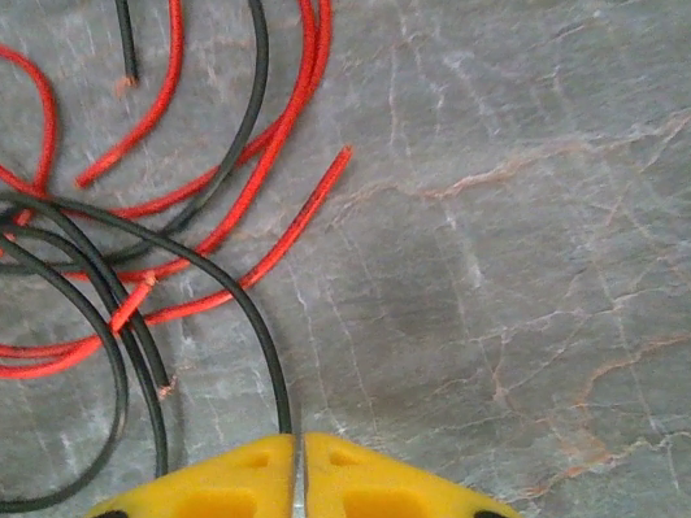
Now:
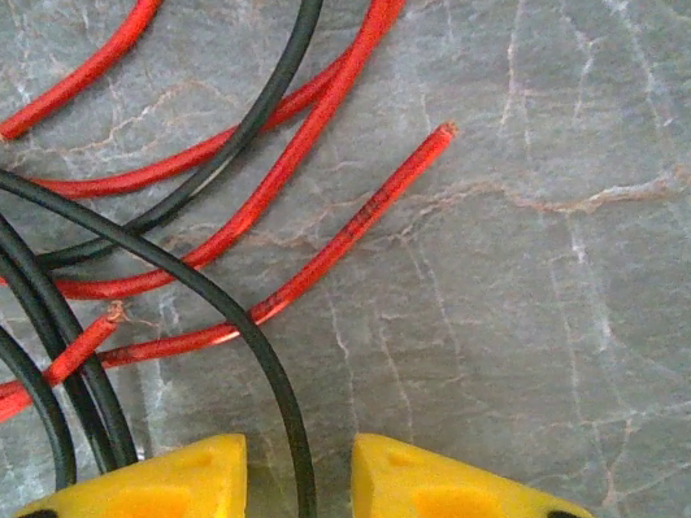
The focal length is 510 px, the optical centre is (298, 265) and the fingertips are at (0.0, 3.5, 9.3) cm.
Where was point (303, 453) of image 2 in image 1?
[280, 381]
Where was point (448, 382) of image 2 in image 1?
[375, 319]
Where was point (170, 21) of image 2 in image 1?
[179, 104]
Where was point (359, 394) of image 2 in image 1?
[316, 333]
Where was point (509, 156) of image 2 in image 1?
[398, 164]
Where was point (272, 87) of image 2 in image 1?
[240, 136]
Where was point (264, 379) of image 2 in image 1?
[251, 329]
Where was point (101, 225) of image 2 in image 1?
[142, 231]
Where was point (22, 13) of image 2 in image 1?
[90, 110]
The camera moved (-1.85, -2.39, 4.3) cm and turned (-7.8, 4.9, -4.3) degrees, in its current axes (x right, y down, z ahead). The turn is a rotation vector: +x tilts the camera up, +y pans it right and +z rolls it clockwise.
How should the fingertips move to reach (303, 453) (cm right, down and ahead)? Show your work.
Match in image 1: (280, 381)
Lens distortion: small
With the camera's turn undone = (280, 381) rotated by (7.8, -4.9, 4.3) degrees = (231, 307)
Shift in y = 307 - 453 = -146 px
Pixels from centre = 307 - 265 = 42 px
Depth = (focal length * move down - pixels from centre * move ahead) / shift = (510 * (-2.39) - 42 * 4.3) / (-146) = (-1218.9 - 180.6) / (-146) = -1399.5 / (-146) = 9.6 cm
Right of the camera = (x - centre x) * depth / focal length = (303 - 298) * 9.6 / 510 = 0.1 cm
Down from the camera = (y - centre y) * depth / focal length = (453 - 265) * 9.6 / 510 = 3.5 cm
From the fingertips = (right, down, depth) - fingertips = (0.1, 3.5, 9.6) - (0.0, 3.5, 9.3) = (0.1, 0.0, 0.3) cm
Is that point where the fingertips would close? yes
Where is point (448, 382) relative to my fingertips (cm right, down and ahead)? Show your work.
Match in image 1: (375, 319)
Lens distortion: small
With the camera's turn undone = (375, 319) rotated by (7.8, -4.9, 4.3) degrees = (329, 253)
Shift in y = 253 - 382 = -129 px
Pixels from centre = 253 - 265 = -12 px
Depth = (focal length * move down - pixels from centre * move ahead) / shift = (510 * (-2.39) - (-12) * 4.3) / (-129) = (-1218.9 - (-51.6)) / (-129) = -1167.3 / (-129) = 9.0 cm
Right of the camera = (x - centre x) * depth / focal length = (448 - 298) * 9.0 / 510 = 2.6 cm
Down from the camera = (y - centre y) * depth / focal length = (382 - 265) * 9.0 / 510 = 2.1 cm
From the fingertips = (right, down, depth) - fingertips = (2.6, 2.1, 9.0) - (0.0, 3.5, 9.3) = (2.6, -1.4, -0.3) cm
Is that point where the fingertips would close? maybe
